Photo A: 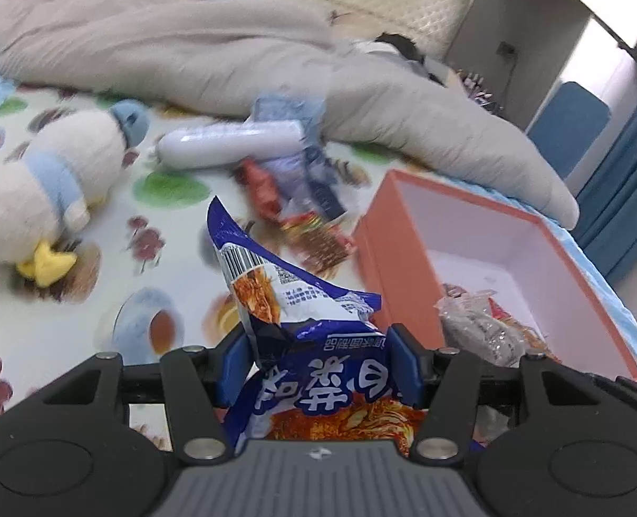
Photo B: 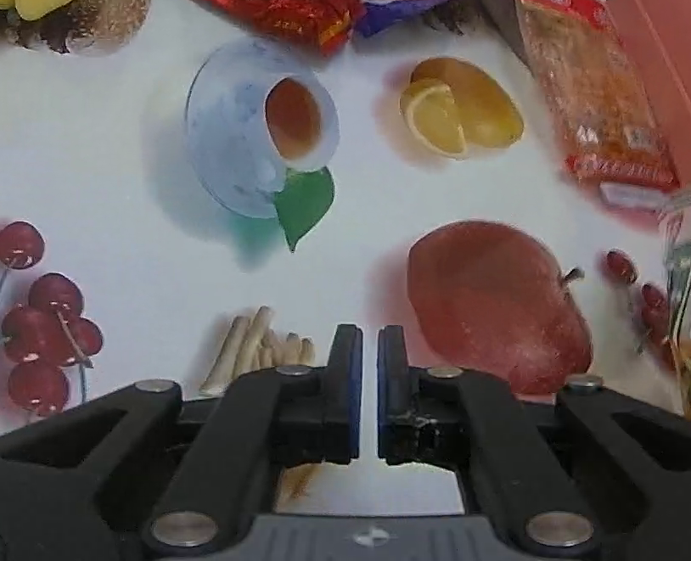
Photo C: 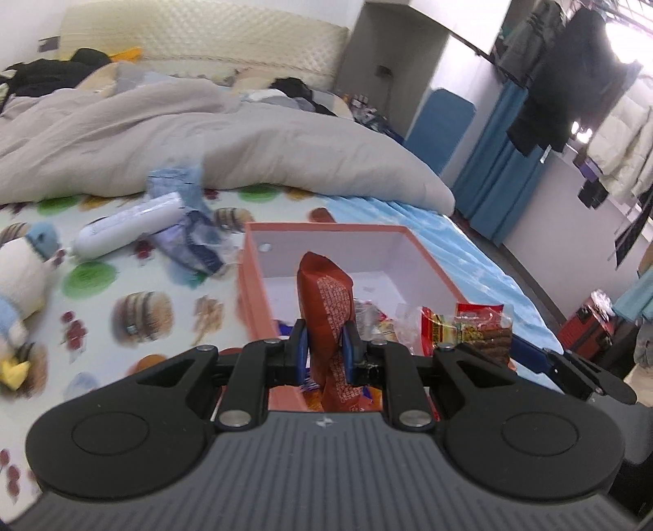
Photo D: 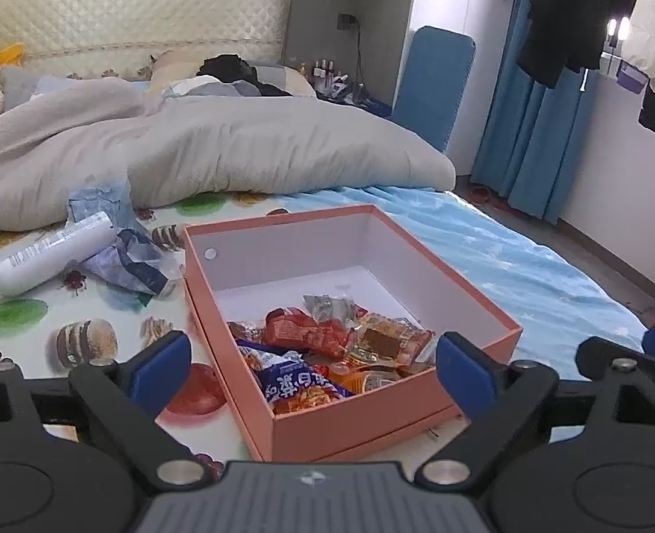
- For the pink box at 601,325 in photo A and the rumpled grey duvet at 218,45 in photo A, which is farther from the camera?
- The rumpled grey duvet
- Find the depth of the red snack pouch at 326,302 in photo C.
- 5.5 inches
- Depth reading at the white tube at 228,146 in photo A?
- 21.0 inches
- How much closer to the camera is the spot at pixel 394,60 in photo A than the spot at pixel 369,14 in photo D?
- 32.8 inches
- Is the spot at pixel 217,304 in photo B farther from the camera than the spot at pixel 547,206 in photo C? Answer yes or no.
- No
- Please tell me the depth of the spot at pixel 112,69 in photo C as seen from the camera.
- 28.6 inches
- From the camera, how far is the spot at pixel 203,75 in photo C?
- 56.9 inches
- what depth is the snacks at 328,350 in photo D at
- 21.7 inches
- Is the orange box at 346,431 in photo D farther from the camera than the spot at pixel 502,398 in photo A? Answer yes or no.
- Yes
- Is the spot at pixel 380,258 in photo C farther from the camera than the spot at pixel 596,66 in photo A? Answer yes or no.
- No
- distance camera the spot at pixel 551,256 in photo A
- 21.8 inches
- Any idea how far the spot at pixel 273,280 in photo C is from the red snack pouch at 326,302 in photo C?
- 15.7 inches
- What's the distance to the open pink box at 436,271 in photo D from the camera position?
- 23.7 inches
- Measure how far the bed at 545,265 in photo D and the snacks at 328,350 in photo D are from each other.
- 21.9 inches
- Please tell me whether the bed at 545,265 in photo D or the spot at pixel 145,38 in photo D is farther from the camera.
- The spot at pixel 145,38 in photo D
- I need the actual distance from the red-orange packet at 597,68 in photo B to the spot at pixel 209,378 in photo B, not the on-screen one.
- 11.4 inches
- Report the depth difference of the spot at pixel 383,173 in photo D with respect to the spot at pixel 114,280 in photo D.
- 15.9 inches
